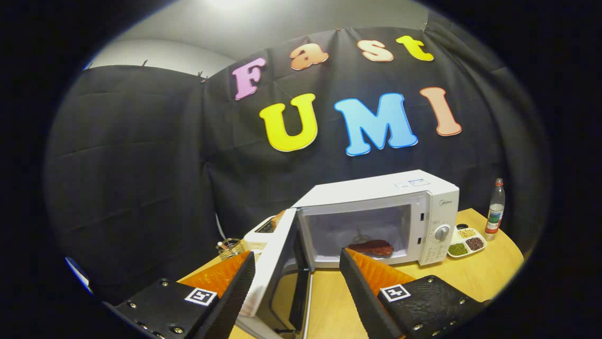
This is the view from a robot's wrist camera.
Of the white microwave seen at column 376, row 199 and the food seen at column 372, row 247, the one nearer the lens is the white microwave.
A straight line from the white microwave seen at column 376, row 199 to the food seen at column 372, row 247 would be 192 mm long.
Relative to the camera, the white appliance seen at column 265, row 228 sits at a depth of 457 mm.
Pixel column 333, row 68 is at a depth of 736 mm.
The estimated depth of pixel column 435, row 252 from the camera is 256 mm.
The estimated depth of pixel column 204, row 244 from the camera is 787 mm.
